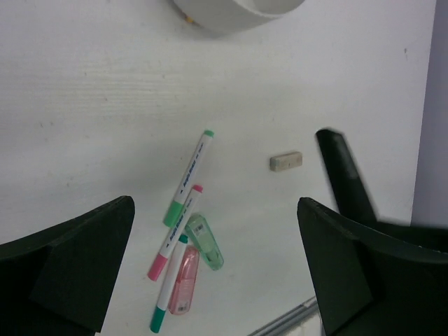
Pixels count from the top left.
How far across, left or right, is the green cap at (175,209) from the jaws in centimeters?
left: 5.3
Should the end effector go left or right so it's aligned with the pink-capped tube at (179,304)?
left
Guess how far the green cap at (175,209) is from the lens. [centimeters]
31.9
